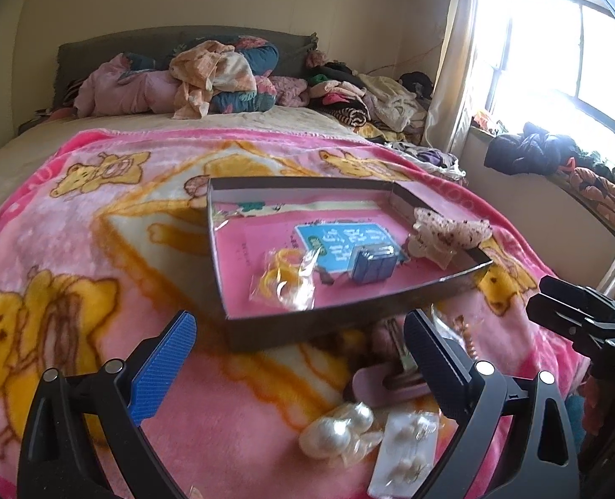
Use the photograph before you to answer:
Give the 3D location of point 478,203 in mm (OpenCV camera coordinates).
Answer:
(394, -103, 496)

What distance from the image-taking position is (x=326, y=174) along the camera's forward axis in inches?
20.16

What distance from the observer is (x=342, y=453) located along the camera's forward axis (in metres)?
0.108

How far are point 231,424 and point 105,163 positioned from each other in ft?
1.696

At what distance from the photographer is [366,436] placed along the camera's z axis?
0.119 m

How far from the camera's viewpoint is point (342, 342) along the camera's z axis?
193 mm

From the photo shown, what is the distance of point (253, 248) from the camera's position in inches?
10.38

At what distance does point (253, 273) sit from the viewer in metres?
0.235

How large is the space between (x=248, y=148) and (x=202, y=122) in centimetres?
43.3

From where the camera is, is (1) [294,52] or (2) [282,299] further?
(1) [294,52]

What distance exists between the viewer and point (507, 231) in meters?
0.425

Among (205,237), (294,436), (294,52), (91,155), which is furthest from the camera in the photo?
(294,52)

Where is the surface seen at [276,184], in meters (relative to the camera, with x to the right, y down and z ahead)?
(-0.042, -0.089, 0.346)

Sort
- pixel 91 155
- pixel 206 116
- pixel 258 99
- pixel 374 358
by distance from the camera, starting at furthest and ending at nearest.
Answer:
pixel 258 99 > pixel 206 116 > pixel 91 155 > pixel 374 358

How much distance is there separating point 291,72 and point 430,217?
6.323 feet

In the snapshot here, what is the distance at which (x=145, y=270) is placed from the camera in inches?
8.05

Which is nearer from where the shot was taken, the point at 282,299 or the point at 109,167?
the point at 282,299

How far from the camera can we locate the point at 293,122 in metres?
0.999

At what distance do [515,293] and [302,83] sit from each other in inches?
70.22

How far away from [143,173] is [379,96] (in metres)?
1.715

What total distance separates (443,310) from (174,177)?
42.4cm

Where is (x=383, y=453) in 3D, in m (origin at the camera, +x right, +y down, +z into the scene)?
(0.050, 0.130, 0.122)

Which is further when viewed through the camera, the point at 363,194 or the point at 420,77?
the point at 420,77
